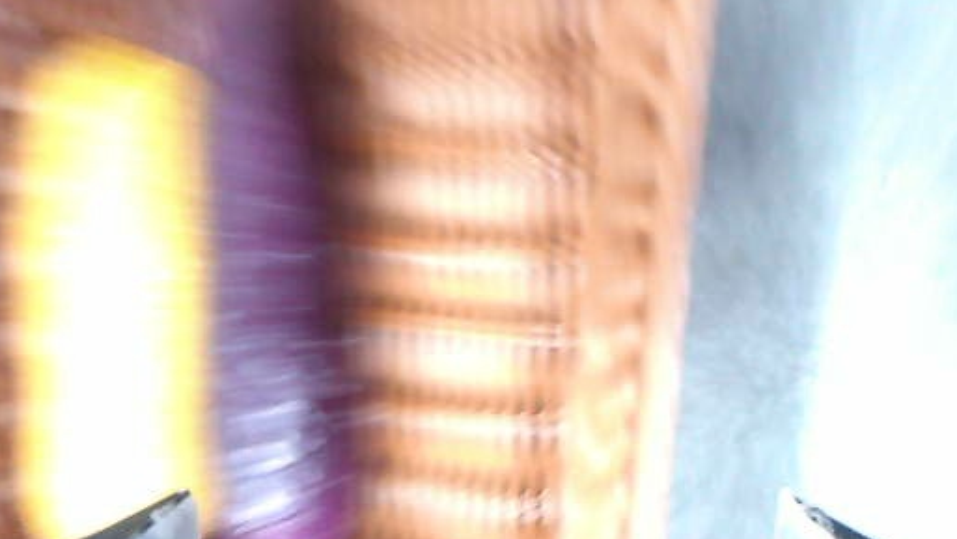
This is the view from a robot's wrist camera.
(1) Reading the objects left to right like words in a sentence, does the yellow corn at x=109, y=280 come before or after the purple eggplant at x=277, y=280?
Solution: Before.
(2) Suppose something hits the yellow corn at x=109, y=280 on the side opposite the purple eggplant at x=277, y=280. Does the yellow corn at x=109, y=280 move right or left in the image?
Solution: Right.
